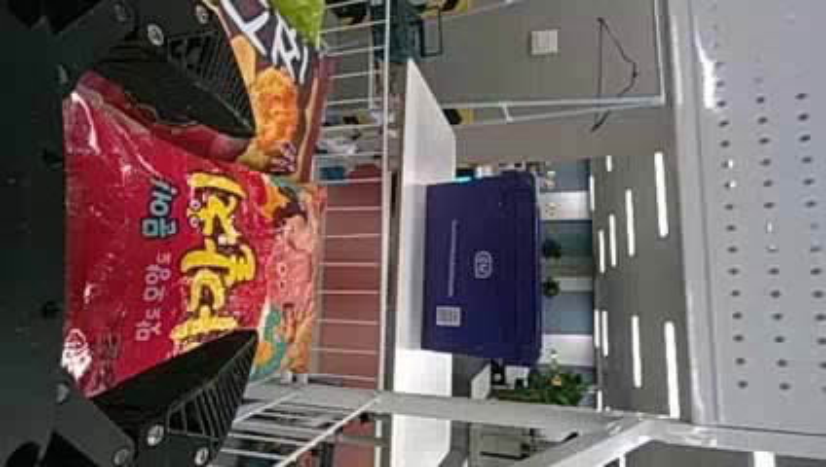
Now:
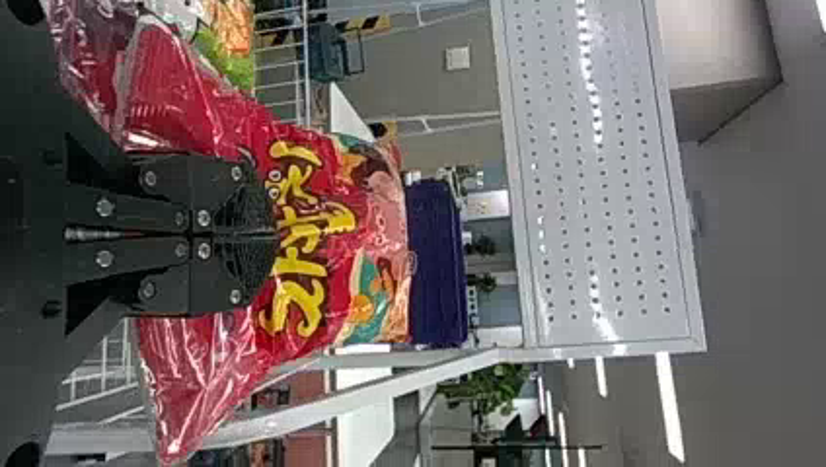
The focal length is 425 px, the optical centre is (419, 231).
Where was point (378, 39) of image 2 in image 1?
[457, 20]
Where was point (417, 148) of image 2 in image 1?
[494, 138]
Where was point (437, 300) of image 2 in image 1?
[512, 310]
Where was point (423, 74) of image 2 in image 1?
[505, 59]
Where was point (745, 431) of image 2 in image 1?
out of view
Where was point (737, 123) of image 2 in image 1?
out of view
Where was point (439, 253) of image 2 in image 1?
[517, 256]
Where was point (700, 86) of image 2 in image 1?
out of view
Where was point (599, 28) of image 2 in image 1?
out of view
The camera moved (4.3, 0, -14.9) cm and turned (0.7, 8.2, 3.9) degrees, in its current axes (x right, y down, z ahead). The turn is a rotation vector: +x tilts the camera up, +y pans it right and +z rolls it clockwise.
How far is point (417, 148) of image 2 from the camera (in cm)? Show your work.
In image 1: (494, 138)
Lens distortion: small
Corrected for the turn = (494, 138) rotated by (-0.7, -8.2, -3.9) degrees = (426, 142)
Shift in x = 426 - 417 = 9 px, too small to triangulate
Depth by eye ~ 254.8 cm
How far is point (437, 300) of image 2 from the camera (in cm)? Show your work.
In image 1: (512, 310)
Lens distortion: small
Corrected for the turn = (512, 310) rotated by (-0.7, -8.2, -3.9) degrees = (455, 309)
Shift in x = 455 - 437 = 18 px
Pixels from centre = 455 - 419 = 36 px
Depth = (focal length * move right - pixels from centre * move ahead) / shift = (425 * 4.3 - 36 * (-14.9)) / 18 = (1827.5 - (-536.4)) / 18 = 2363.9 / 18 = 131.3 cm
